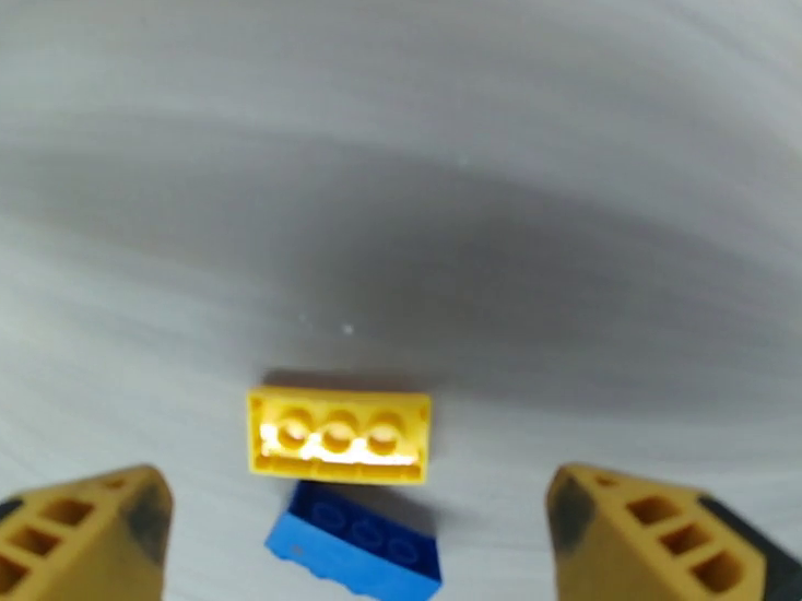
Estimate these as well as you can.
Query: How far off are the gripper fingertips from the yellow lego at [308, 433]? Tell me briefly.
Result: 6.3 cm away.
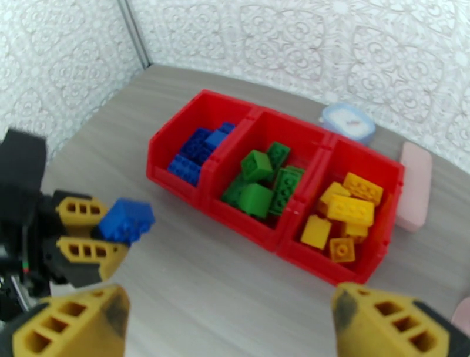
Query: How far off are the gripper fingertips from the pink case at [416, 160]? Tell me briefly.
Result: 40.6 cm away.
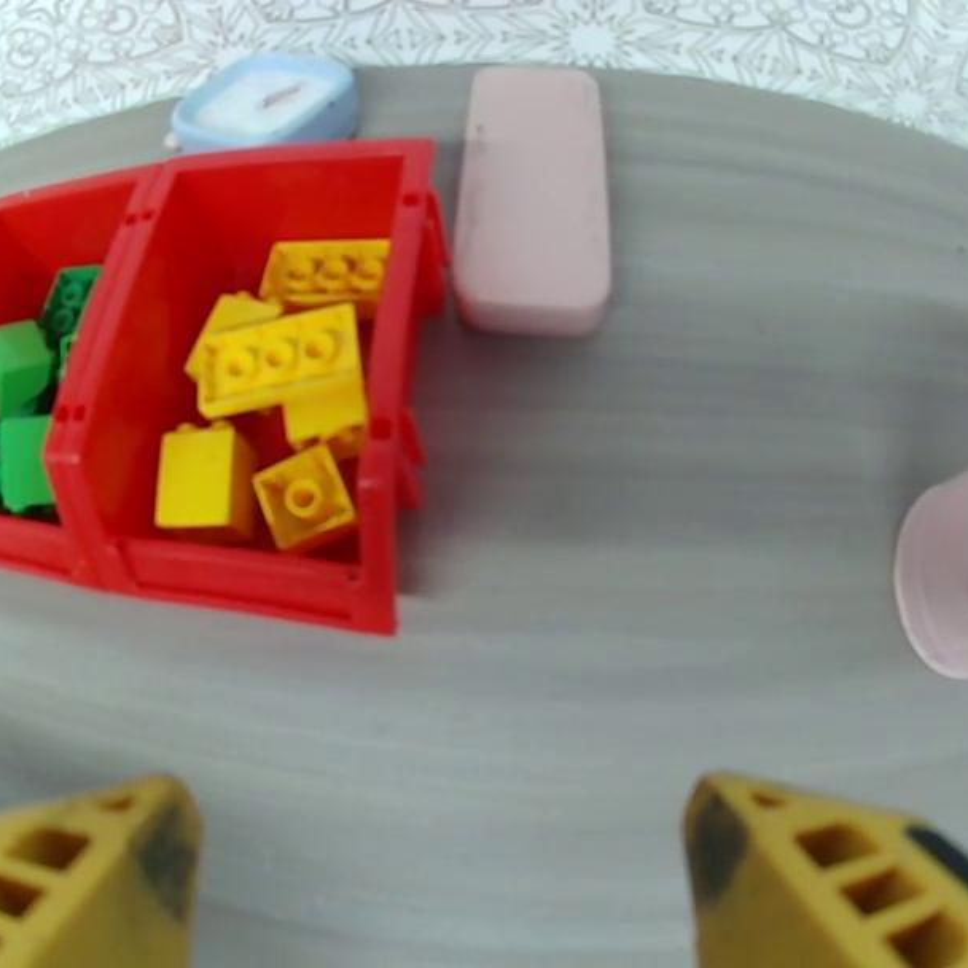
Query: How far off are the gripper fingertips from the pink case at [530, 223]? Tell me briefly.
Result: 24.7 cm away.
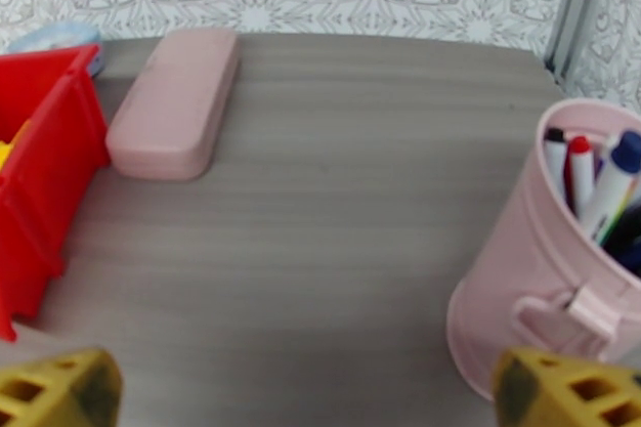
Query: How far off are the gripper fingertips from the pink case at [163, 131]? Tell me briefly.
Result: 20.5 cm away.
